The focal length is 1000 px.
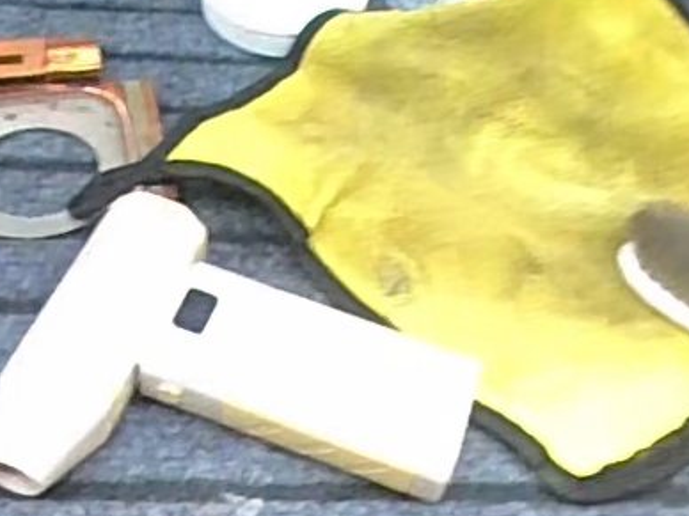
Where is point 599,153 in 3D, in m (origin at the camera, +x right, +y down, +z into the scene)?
(0.109, -0.045, 0.432)

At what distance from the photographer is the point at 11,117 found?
16.21 inches

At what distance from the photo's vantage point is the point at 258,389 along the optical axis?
31.5cm

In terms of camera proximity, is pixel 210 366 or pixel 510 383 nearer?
pixel 210 366

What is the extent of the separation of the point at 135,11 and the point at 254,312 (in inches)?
8.22

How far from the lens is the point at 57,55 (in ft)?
1.400

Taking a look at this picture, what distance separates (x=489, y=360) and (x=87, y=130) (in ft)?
0.627

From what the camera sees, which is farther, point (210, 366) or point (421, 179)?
point (421, 179)

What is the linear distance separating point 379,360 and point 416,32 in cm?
16.9

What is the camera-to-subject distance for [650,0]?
43.3 centimetres

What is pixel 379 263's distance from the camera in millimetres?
368

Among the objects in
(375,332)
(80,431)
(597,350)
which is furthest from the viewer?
(597,350)

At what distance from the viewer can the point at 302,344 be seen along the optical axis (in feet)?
1.071

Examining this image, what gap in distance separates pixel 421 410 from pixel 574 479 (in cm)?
5.7

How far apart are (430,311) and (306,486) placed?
0.080 meters

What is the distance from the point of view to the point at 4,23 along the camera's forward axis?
1.481 ft

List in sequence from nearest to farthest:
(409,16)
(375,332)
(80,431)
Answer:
1. (80,431)
2. (375,332)
3. (409,16)

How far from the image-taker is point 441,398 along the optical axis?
1.055ft

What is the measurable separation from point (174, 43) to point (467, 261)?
17.8cm

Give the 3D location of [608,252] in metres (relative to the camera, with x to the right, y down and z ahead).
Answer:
(0.103, -0.002, 0.393)

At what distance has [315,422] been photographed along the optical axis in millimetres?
312

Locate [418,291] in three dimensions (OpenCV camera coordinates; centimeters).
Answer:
(2.7, 1.2, 36.4)

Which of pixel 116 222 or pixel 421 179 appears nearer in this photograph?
pixel 116 222
